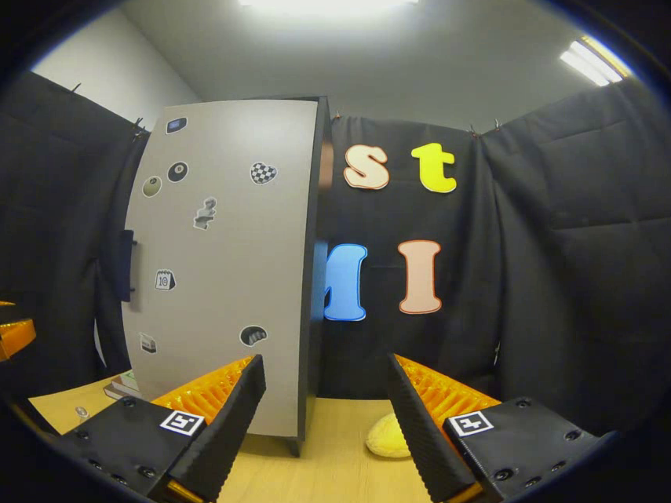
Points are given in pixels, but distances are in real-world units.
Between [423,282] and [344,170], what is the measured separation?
58.4cm

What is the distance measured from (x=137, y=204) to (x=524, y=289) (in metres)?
1.121

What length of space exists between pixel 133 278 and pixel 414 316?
0.873 m

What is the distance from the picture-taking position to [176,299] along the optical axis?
34.7cm

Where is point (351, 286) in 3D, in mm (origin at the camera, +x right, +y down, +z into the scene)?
(56, 139, 881)

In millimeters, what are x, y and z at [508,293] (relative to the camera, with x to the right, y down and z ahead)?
(632, 171, 752)

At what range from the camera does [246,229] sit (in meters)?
0.367

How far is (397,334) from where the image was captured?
865mm

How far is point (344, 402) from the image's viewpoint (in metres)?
0.701

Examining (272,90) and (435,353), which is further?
(272,90)

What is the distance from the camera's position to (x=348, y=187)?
95.7cm

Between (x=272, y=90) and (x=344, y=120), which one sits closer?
(x=344, y=120)

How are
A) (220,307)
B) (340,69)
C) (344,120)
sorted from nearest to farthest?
(220,307)
(344,120)
(340,69)

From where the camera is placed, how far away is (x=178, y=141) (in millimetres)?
375

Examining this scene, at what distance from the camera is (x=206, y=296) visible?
35.1 centimetres

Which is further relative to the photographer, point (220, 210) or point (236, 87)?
point (236, 87)

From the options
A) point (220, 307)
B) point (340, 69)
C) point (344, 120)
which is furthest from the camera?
point (340, 69)

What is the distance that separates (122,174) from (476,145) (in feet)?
5.316

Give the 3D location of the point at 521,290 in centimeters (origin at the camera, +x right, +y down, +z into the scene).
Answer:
(66.2, 15.3, 70.6)

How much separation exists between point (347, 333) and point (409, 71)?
224.4 centimetres

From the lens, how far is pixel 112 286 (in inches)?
26.11

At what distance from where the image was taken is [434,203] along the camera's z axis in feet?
3.121

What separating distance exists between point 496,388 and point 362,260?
78.1 cm
